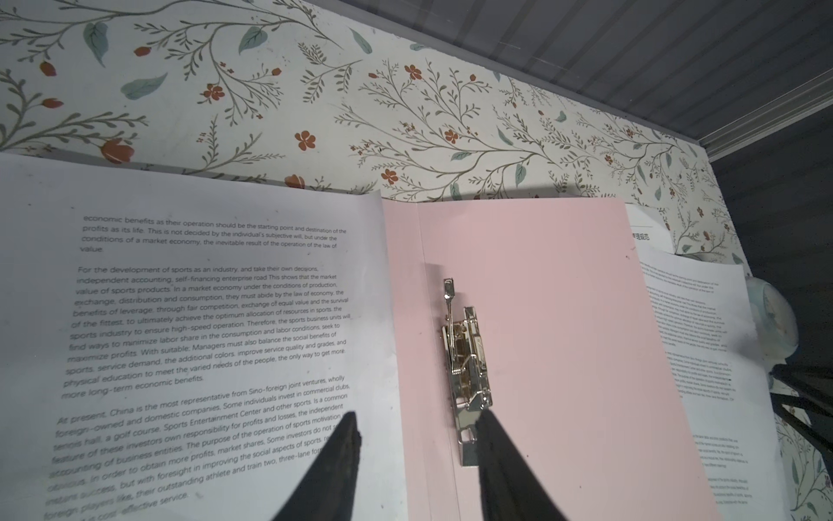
What's the approach-axis offset to the clip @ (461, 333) from the fingertips, in m? 0.124
Does the clip lie on the left-hand or right-hand side of the gripper? right
